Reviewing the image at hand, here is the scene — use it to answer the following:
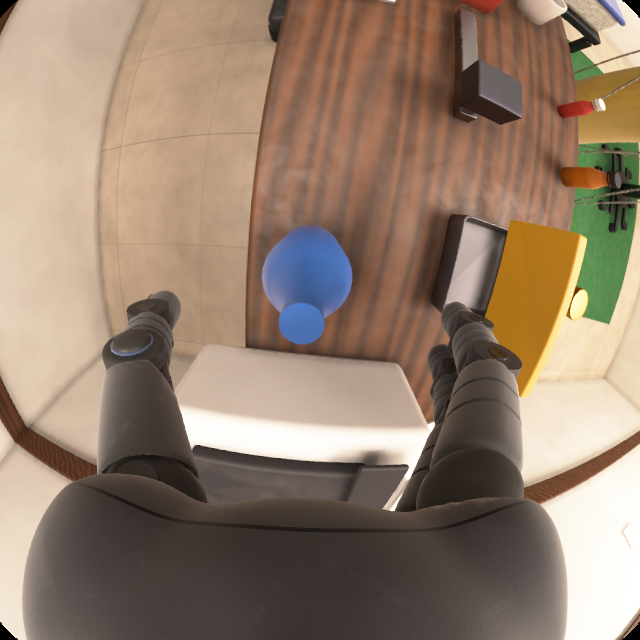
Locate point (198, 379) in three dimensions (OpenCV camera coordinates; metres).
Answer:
(-0.162, 0.079, 0.323)

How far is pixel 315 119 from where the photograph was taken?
0.953ft

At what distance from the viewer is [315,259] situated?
7.70 inches

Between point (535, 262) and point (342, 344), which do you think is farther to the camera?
point (342, 344)

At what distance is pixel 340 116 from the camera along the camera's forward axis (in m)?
0.289

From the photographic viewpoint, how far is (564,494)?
0.605 meters

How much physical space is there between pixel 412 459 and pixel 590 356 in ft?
8.041

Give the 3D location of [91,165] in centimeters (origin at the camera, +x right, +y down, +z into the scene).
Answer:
(-112.3, -75.9, 79.6)

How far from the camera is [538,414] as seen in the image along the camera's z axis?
1117mm

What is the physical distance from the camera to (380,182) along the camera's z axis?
0.329 meters

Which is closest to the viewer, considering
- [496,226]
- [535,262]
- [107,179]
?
[535,262]

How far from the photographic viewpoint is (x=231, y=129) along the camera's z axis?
0.863m

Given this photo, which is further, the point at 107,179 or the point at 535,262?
the point at 107,179

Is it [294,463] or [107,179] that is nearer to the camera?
[294,463]

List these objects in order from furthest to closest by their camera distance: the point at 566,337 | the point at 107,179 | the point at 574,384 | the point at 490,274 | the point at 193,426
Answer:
1. the point at 574,384
2. the point at 566,337
3. the point at 107,179
4. the point at 490,274
5. the point at 193,426

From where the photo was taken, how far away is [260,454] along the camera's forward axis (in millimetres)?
286

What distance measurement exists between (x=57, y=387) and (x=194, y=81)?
5.043 feet

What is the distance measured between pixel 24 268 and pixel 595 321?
11.141ft

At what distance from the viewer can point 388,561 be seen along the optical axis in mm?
20

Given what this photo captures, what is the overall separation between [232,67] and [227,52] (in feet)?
0.339

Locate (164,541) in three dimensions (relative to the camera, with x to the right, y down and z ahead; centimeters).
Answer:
(-2.0, 2.9, 2.1)

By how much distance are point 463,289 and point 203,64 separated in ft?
4.479

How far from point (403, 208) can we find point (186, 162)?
3.411 feet
